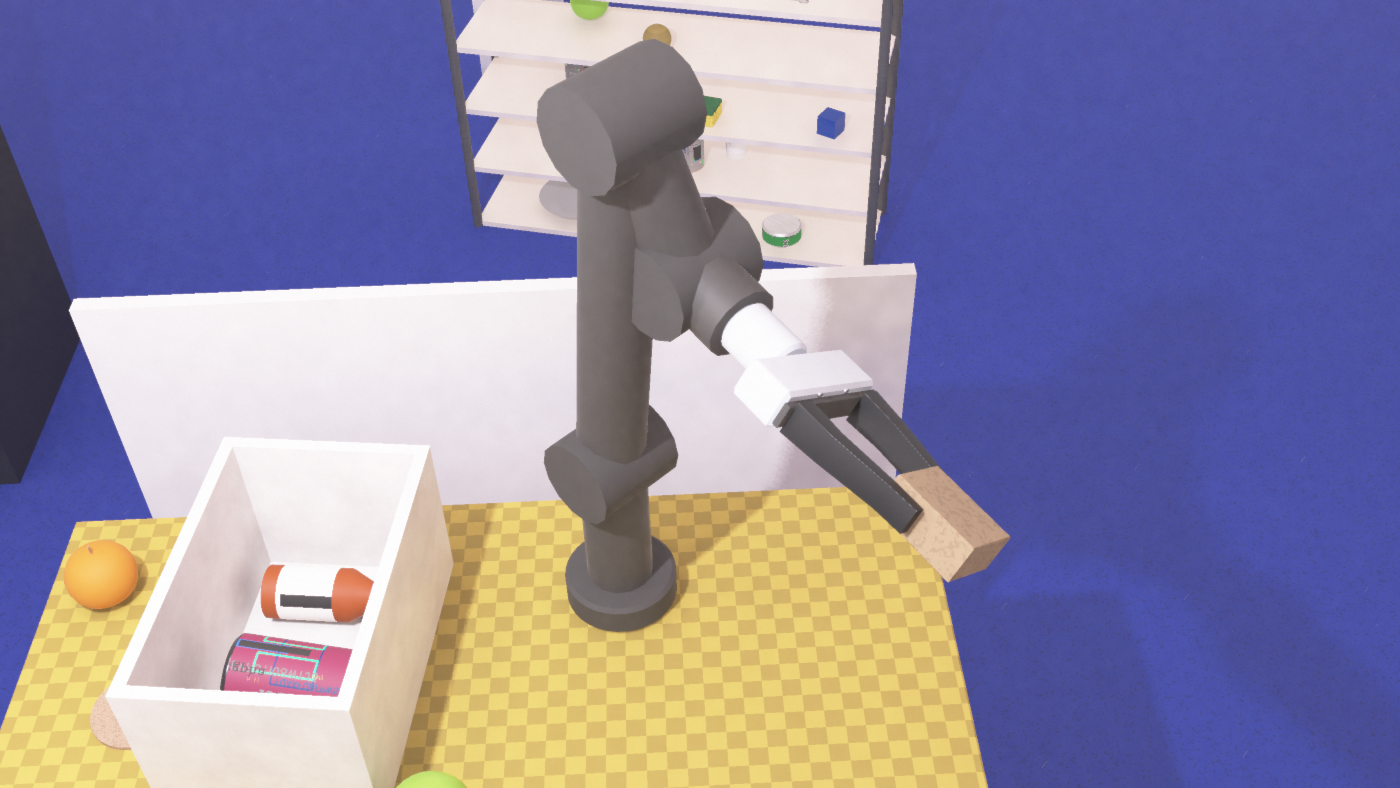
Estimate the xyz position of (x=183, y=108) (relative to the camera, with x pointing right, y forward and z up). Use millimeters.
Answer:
(-1273, 3573, 704)

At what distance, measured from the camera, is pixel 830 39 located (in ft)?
9.48

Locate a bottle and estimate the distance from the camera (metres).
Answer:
(314,593), 1.397 metres

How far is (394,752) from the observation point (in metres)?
1.29

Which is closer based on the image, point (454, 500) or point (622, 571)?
point (622, 571)

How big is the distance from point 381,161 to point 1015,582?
5.942ft

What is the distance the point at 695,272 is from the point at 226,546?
0.57 meters

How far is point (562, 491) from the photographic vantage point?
1332mm

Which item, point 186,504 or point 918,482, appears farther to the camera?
point 186,504

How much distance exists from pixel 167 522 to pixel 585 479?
53.1cm

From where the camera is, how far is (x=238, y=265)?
3098 millimetres

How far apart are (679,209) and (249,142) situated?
2643mm

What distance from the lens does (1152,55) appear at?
12.057ft

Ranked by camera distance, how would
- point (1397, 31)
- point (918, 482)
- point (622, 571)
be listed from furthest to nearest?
point (1397, 31), point (622, 571), point (918, 482)

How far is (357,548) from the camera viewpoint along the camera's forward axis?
1.47 metres

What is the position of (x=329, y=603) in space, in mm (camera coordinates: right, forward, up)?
(-357, 1396, -202)

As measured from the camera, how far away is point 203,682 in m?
1.33

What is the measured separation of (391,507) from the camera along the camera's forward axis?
4.654 feet
